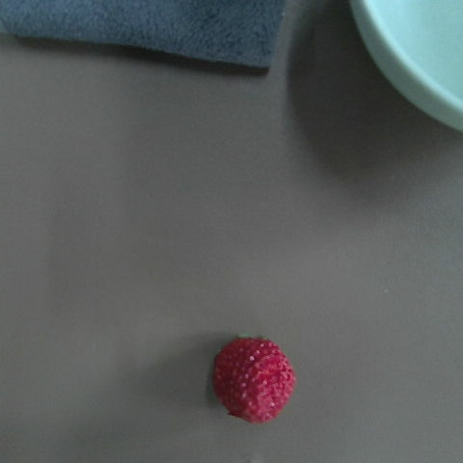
(1) Jaw opening for the strawberry seen at x=254, y=378?
A: 3.0 centimetres B: 6.1 centimetres
Solution: A
(2) Let me know the depth of the strawberry seen at x=254, y=378.
A: 2.6 centimetres B: 16.6 centimetres C: 9.0 centimetres D: 4.8 centimetres
Solution: B
